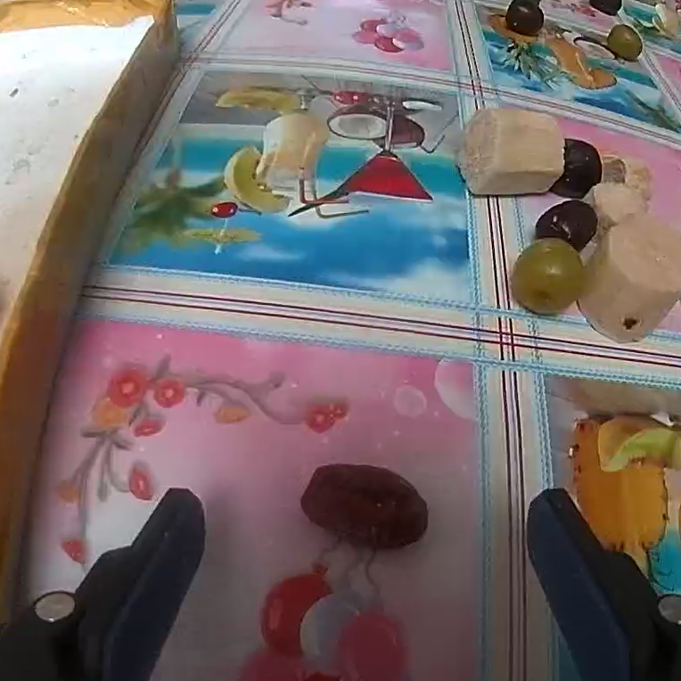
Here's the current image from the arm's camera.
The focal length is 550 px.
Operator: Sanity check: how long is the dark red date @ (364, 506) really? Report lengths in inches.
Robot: Best guess, 1.3 inches.
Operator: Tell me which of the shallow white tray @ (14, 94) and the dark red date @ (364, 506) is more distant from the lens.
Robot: The shallow white tray sits farther back.
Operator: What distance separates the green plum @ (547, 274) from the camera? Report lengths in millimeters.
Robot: 162 millimeters.
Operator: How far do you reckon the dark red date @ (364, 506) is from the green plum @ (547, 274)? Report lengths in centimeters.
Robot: I get 8.9 centimeters.
